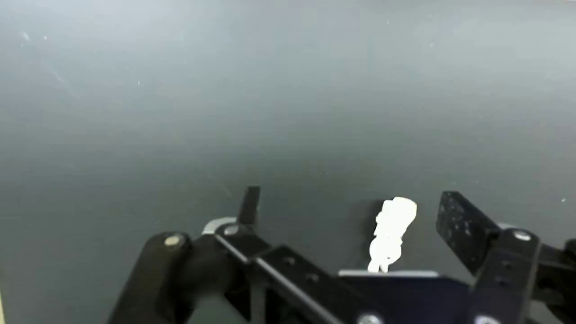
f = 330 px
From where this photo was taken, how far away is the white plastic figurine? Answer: approx. 376mm
